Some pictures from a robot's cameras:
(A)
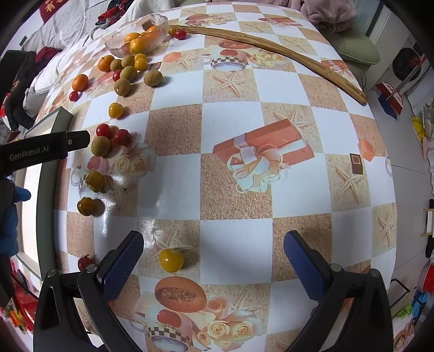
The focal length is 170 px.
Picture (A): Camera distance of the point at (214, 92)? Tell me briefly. 17.7 cm from the camera.
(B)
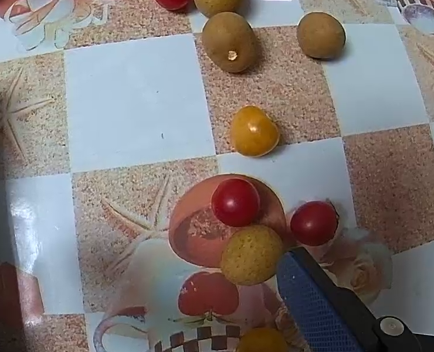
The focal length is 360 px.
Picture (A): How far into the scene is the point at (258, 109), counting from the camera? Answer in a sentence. I'd estimate 16.7 cm.
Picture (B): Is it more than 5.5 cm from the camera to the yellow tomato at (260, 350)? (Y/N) Y
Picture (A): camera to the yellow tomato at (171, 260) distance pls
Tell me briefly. Somewhere near 12.7 cm.
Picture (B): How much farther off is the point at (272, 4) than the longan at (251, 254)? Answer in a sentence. The point at (272, 4) is farther by 4.6 cm.
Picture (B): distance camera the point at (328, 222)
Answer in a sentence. The depth is 15.2 cm.
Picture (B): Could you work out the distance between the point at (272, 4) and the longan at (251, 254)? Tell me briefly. Estimated: 13.2 cm.
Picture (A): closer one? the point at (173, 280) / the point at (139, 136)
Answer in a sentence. The point at (173, 280) is closer to the camera.
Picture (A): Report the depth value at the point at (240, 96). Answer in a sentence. The point at (240, 96) sits about 17.2 cm away.
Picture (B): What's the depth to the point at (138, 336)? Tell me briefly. 14.7 cm or so.
